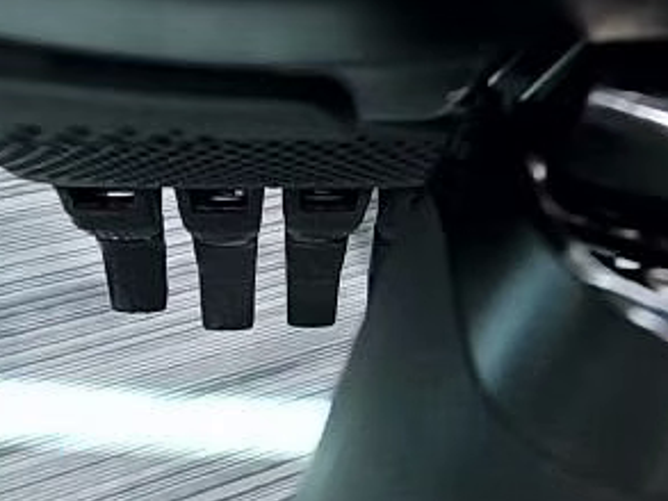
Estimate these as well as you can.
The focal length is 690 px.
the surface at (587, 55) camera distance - 0.069 meters
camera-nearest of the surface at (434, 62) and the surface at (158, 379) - the surface at (434, 62)
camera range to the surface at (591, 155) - 0.071 meters
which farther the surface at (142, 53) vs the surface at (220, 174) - the surface at (220, 174)
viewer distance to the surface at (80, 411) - 0.566 meters
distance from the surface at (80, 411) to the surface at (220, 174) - 0.532 meters
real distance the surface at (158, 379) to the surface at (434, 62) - 0.565 meters
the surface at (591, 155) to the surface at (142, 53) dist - 0.044 meters
